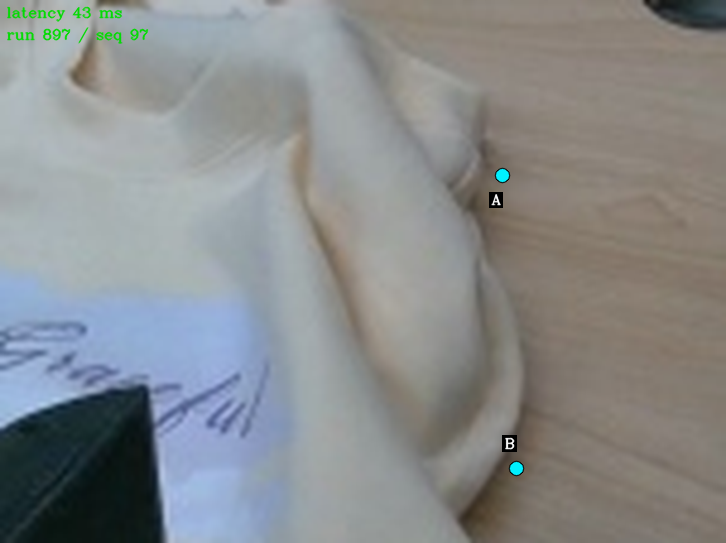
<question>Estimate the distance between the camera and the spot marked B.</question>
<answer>~21.0 centimetres</answer>
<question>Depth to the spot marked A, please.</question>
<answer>~26.9 centimetres</answer>
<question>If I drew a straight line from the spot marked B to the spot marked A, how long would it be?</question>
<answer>~8.8 centimetres</answer>
